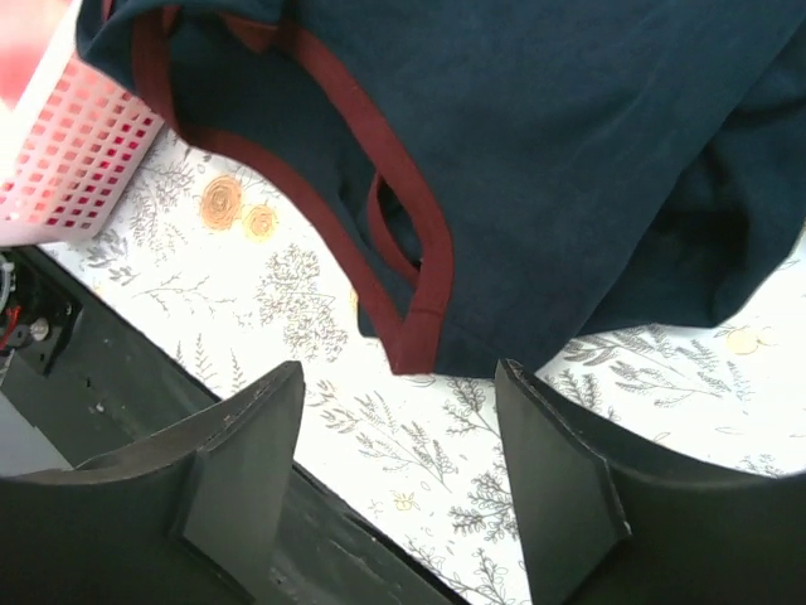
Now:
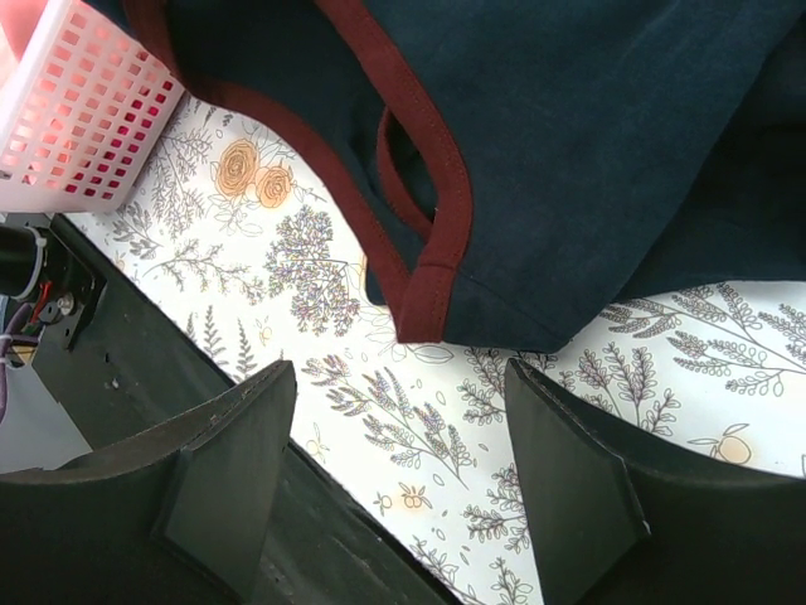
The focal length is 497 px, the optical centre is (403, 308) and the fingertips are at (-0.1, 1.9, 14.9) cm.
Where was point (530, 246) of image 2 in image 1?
[503, 296]
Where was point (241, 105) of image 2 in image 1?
[233, 152]
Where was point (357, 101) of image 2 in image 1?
[340, 154]
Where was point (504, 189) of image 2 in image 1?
[480, 248]
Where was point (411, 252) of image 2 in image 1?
[399, 296]
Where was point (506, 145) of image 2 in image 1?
[482, 212]
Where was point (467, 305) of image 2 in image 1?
[453, 345]
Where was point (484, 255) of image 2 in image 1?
[464, 303]
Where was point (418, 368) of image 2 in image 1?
[405, 391]
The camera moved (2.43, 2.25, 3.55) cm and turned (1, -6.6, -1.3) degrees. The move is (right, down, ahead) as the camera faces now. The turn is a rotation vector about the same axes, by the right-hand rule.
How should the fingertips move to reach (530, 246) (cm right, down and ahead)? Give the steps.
Same point in image 1: (503, 296)
Lens distortion: small
Without the rotation = (503, 296) rotated by (-1, 6.6, 1.3) degrees = (564, 307)
Parallax in y = 307 - 246 = 61 px
Pixels from centre = 307 - 308 = -1 px
Depth = (focal length * move down - pixels from centre * move ahead) / parallax = (497 * 2.25 - (-1) * 3.55) / 61 = (1118.25 - (-3.55)) / 61 = 1121.8 / 61 = 18.4 cm
Right of the camera = (x - centre x) * depth / focal length = (530 - 403) * 18.4 / 497 = 4.7 cm
Down from the camera = (y - centre y) * depth / focal length = (246 - 308) * 18.4 / 497 = -2.3 cm
From the fingertips = (right, down, depth) - fingertips = (4.7, -2.3, 18.4) - (-0.1, 1.9, 14.9) = (4.8, -4.2, 3.5) cm
Between the fingers? no
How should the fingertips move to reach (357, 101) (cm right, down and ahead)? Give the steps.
Same point in image 1: (340, 154)
Lens distortion: small
Without the rotation = (340, 154) rotated by (-1, 6.6, 1.3) degrees = (401, 164)
Parallax in y = 164 - 101 = 63 px
Pixels from centre = 164 - 308 = -144 px
Depth = (focal length * move down - pixels from centre * move ahead) / parallax = (497 * 2.25 - (-144) * 3.55) / 63 = (1118.25 - (-511.2)) / 63 = 1629.45 / 63 = 25.9 cm
Right of the camera = (x - centre x) * depth / focal length = (357 - 403) * 25.9 / 497 = -2.4 cm
Down from the camera = (y - centre y) * depth / focal length = (101 - 308) * 25.9 / 497 = -10.8 cm
From the fingertips = (right, down, depth) - fingertips = (-2.4, -10.8, 25.9) - (-0.1, 1.9, 14.9) = (-2.3, -12.7, 11.0) cm
Between the fingers? no
